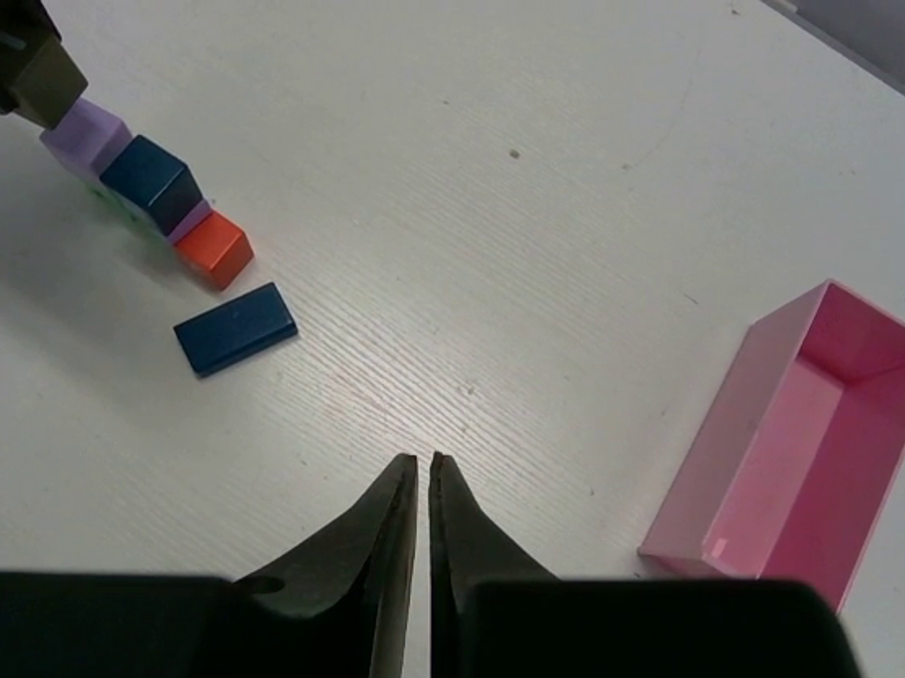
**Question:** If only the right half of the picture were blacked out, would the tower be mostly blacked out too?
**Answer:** no

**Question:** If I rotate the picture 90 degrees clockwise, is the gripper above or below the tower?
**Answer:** below

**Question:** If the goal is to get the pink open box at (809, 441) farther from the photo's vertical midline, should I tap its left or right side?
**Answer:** left

